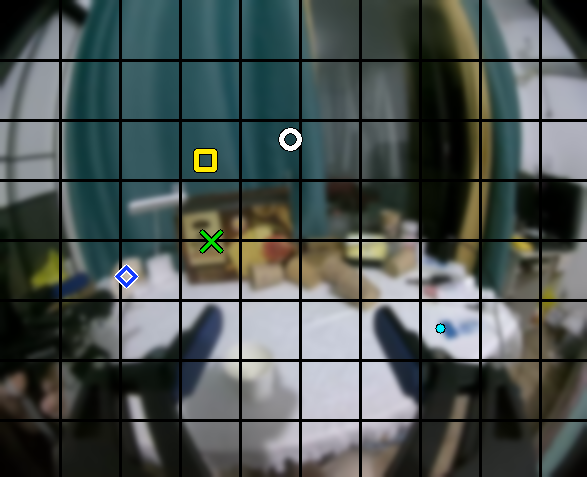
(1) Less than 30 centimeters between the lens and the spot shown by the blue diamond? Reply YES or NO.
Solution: NO
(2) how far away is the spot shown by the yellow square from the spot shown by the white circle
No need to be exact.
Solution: 27 centimeters
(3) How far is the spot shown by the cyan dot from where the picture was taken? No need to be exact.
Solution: 38 centimeters
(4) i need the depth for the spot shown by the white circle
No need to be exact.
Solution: 62 centimeters
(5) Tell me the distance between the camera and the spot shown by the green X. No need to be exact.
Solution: 60 centimeters
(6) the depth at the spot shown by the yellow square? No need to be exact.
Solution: 62 centimeters
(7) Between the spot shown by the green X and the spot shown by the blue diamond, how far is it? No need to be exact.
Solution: 31 centimeters
